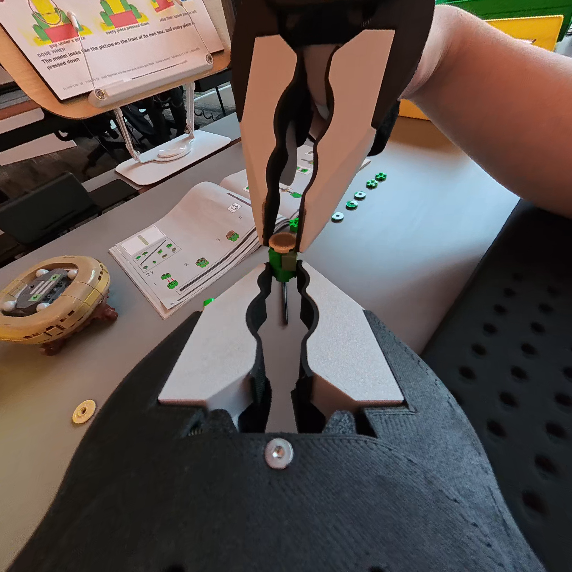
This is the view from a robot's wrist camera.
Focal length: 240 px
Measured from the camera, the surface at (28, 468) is 7.1in away.
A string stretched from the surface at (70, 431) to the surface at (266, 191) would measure 9.6in.
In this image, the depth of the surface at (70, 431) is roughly 7.7in.
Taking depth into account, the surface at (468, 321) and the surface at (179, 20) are 23.1in apart.
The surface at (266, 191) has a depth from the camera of 4.8in.
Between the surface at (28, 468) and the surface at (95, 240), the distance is 11.5in.
